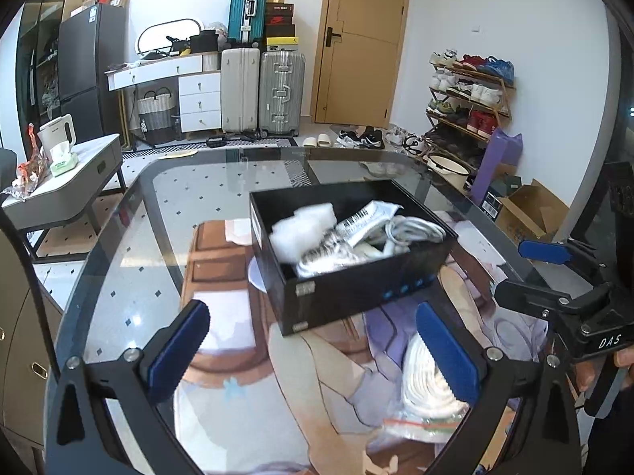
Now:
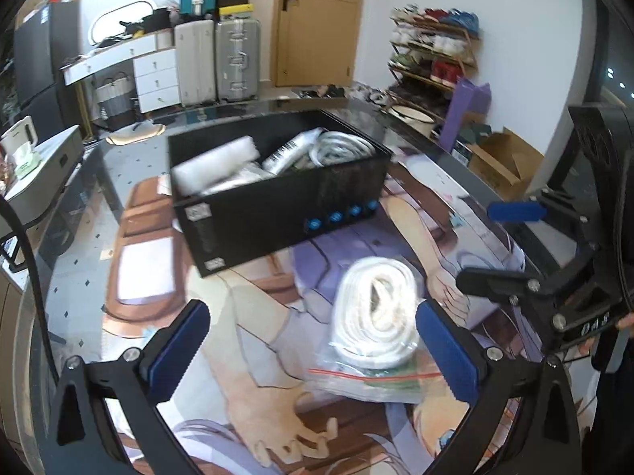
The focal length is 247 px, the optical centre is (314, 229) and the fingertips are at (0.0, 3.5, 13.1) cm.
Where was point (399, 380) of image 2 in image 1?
[449, 426]
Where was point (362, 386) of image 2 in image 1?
[421, 431]
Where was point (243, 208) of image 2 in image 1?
[342, 286]
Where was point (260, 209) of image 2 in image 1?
[354, 286]
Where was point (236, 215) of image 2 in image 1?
[332, 290]
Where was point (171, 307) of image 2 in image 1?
[253, 363]
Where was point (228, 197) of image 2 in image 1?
[331, 277]
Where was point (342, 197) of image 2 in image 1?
[413, 273]
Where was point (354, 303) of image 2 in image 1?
[420, 368]
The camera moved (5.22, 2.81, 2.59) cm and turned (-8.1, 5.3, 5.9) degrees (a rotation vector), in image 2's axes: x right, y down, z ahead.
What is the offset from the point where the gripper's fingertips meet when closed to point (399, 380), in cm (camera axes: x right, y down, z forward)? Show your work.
Match in image 1: (449, 426)
Lens distortion: too large to triangulate
Depth ~ 12.5 cm
Right of the camera ~ 5.2 cm
Down from the camera ~ 9.3 cm
Offset = (right, down, depth) - fingertips = (5.2, 9.3, 12.5) - (0.0, 3.5, 13.1) = (5.2, 5.8, -0.6) cm
If I closed now, would that point be between the fingertips? no
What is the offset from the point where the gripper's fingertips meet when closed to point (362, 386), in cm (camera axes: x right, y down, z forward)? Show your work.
Match in image 1: (421, 431)
Lens distortion: too large to triangulate
Depth ~ 12.2 cm
Right of the camera ~ 2.8 cm
Down from the camera ~ 9.2 cm
Offset = (right, down, depth) - fingertips = (2.8, 9.2, 12.2) - (0.0, 3.5, 13.1) = (2.8, 5.7, -0.9) cm
If I closed now, would that point be between the fingertips? no
